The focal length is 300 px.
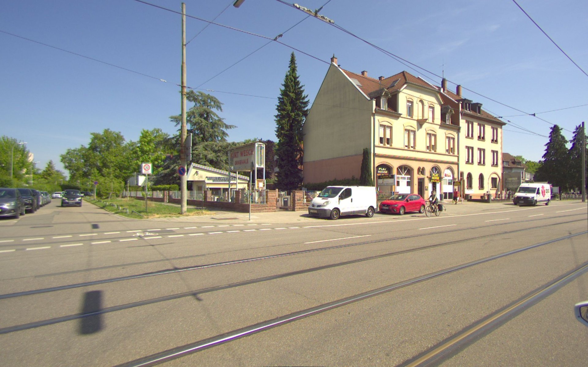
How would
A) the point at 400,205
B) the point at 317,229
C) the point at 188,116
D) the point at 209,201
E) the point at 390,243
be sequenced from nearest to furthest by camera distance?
1. the point at 390,243
2. the point at 317,229
3. the point at 400,205
4. the point at 209,201
5. the point at 188,116

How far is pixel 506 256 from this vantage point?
22.5 ft

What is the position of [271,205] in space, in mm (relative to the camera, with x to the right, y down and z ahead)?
(-1672, 1253, 20331)

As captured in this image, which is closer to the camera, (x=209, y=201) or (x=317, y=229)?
(x=317, y=229)

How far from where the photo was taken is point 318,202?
1769 centimetres

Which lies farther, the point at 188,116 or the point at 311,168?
the point at 188,116

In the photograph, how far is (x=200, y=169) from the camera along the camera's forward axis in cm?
3409

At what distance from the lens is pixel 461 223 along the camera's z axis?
43.3 feet

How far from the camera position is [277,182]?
40.7 m

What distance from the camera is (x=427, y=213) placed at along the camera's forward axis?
67.3ft

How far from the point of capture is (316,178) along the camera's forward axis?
125 feet

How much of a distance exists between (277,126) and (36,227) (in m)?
30.5

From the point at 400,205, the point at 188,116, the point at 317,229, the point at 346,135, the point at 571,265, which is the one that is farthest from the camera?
the point at 188,116

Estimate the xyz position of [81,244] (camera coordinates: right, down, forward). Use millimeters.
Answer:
(-5784, 1521, 8115)

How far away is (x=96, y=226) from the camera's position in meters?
11.7

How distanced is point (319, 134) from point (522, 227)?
27.2 metres

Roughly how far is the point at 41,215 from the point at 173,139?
6169 cm

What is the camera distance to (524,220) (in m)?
14.6

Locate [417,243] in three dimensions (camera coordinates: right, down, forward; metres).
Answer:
(3.39, 1.56, 8.41)

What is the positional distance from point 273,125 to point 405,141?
16405mm

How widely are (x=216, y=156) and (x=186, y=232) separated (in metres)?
58.0

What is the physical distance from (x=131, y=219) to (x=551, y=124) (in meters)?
91.1

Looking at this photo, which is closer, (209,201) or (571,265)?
(571,265)
